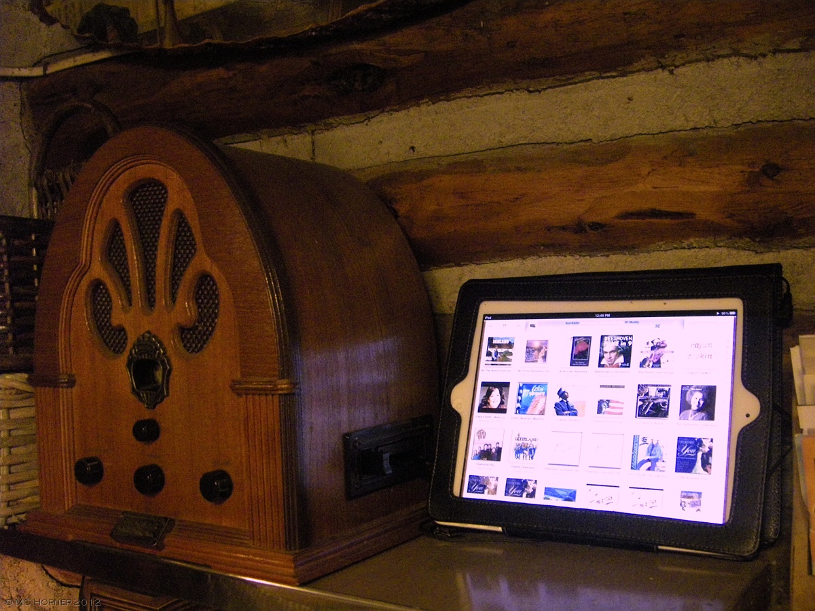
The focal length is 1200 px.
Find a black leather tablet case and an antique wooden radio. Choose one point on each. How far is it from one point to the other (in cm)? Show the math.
Black leather tablet case: pixel (750, 440), depth ≈ 79.6 cm
Antique wooden radio: pixel (231, 361), depth ≈ 83.5 cm
Difference in the image plane ≈ 35.5 cm
Depth difference = 83.5 - 79.6 = 3.9 cm
Straight-line distance = √(difference in the image plane² + depth difference²) = √(35.5² + 3.9²) = 35.7 cm
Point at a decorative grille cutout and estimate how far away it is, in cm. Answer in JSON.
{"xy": [149, 227], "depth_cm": 91.1}
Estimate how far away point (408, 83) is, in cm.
99.0
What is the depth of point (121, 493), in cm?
90.8
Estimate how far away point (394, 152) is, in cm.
102.0
